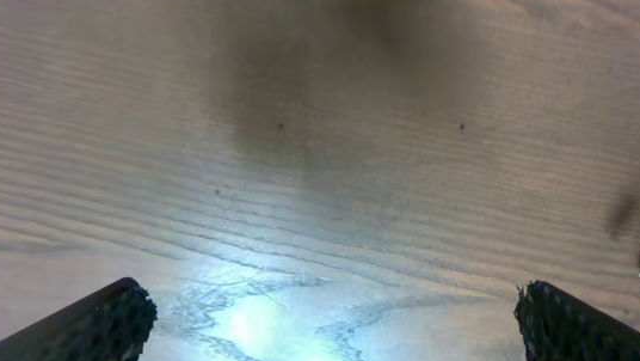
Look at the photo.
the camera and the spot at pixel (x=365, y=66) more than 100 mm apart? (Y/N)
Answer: Y
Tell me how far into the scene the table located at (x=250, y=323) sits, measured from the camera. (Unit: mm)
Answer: The table located at (x=250, y=323) has a depth from the camera of 240 mm.
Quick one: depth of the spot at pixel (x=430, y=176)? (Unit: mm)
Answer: The range from the camera to the spot at pixel (x=430, y=176) is 238 mm.
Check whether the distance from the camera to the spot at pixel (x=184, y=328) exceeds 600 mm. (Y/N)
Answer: N
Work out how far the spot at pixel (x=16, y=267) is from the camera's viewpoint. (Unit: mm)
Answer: The estimated depth of the spot at pixel (x=16, y=267) from the camera is 231 mm.
